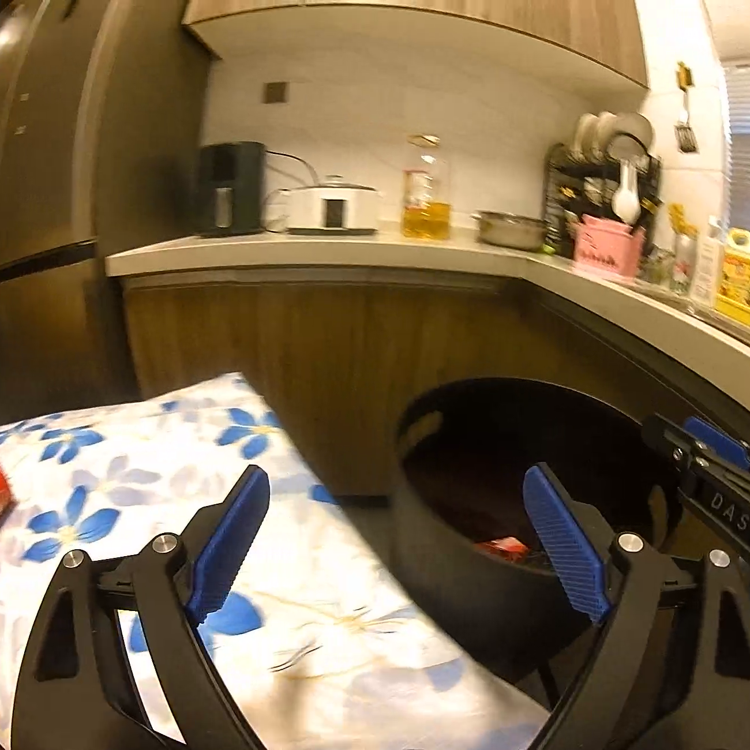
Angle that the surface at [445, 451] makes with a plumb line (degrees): 11
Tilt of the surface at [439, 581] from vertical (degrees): 8
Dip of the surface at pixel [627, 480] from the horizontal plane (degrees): 87
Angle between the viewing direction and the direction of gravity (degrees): 70
